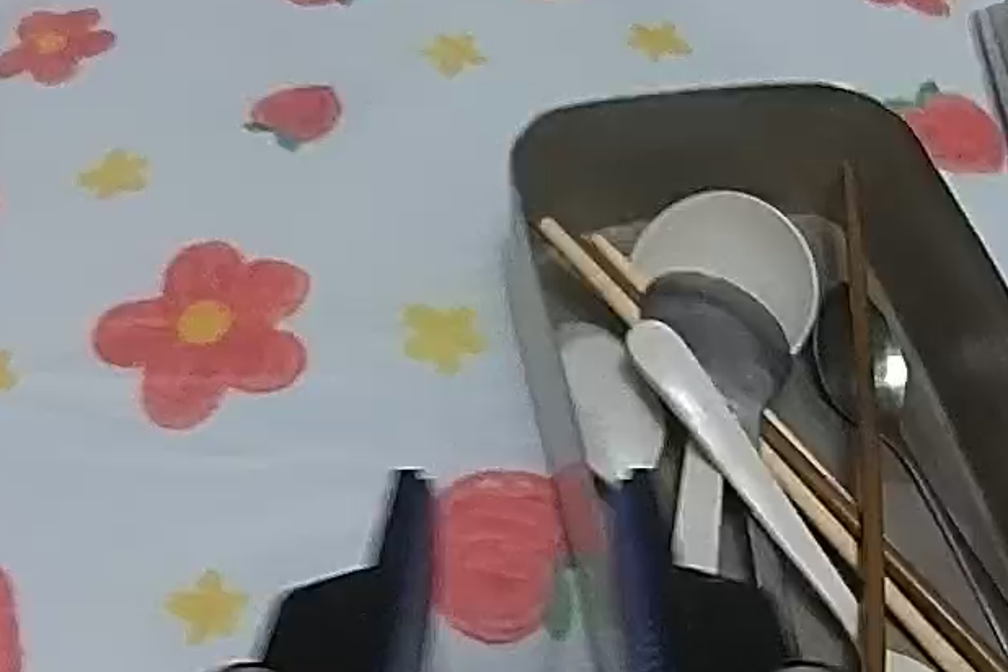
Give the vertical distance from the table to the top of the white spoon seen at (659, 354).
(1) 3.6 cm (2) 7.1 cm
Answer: 1
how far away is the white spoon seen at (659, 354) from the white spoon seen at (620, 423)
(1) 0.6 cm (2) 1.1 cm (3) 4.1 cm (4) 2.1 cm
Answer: 4
